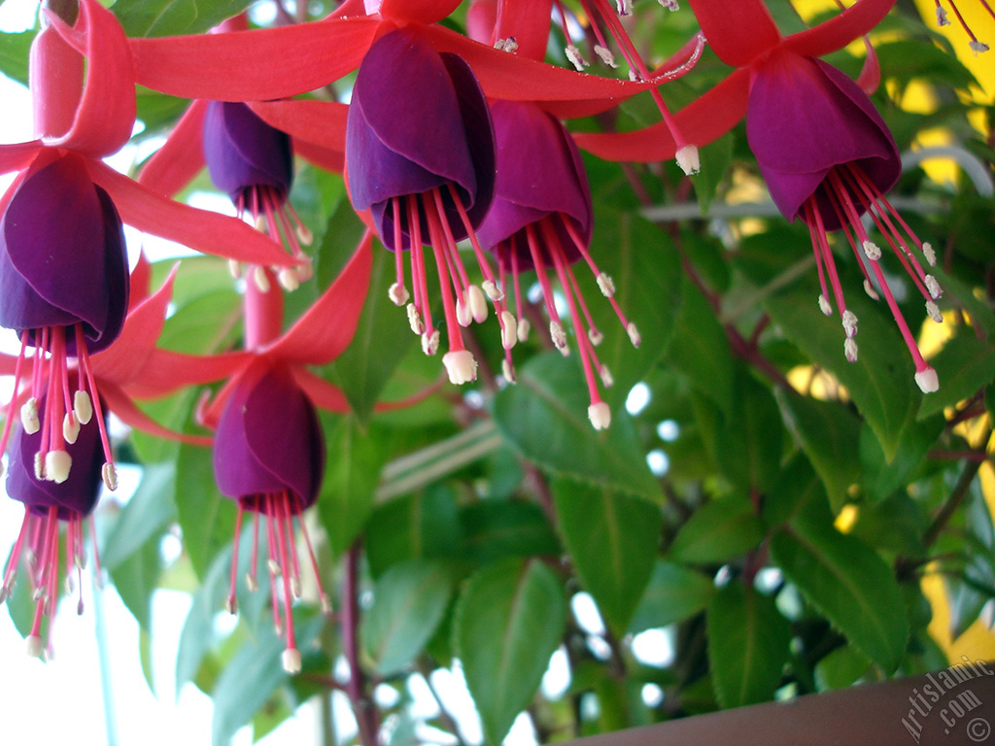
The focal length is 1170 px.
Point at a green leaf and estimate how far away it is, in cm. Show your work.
Position in the image: (841, 581)
Edges: (792, 515), (902, 655)
Apparent size = sqrt((902 - 792)^2 + (655 - 515)^2) = 178 px
True size: about 3.4 cm
Depth = focal length * true size / apparent size = 1170 * 3.4 / 178 = 22.3 cm
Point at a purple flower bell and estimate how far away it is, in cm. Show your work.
Position in the image: (426, 179)
Edges: (399, 30), (462, 382)
Apparent size = sqrt((462 - 399)^2 + (382 - 30)^2) = 358 px
True size: about 4.8 cm
Depth = focal length * true size / apparent size = 1170 * 4.8 / 358 = 15.7 cm
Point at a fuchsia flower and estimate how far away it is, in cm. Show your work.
Position in the image: (546, 230)
Edges: (510, 101), (600, 426)
Apparent size = sqrt((600 - 510)^2 + (426 - 101)^2) = 337 px
True size: about 4.9 cm
Depth = focal length * true size / apparent size = 1170 * 4.9 / 337 = 17.0 cm
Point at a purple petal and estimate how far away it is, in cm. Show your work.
Position in the image: (533, 173)
Edges: (528, 104), (530, 264)
Apparent size = sqrt((530 - 528)^2 + (264 - 104)^2) = 160 px
True size: about 2.3 cm
Depth = focal length * true size / apparent size = 1170 * 2.3 / 160 = 16.8 cm
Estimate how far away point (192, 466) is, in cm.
26.5
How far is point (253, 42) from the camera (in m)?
0.153
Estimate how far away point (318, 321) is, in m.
0.204
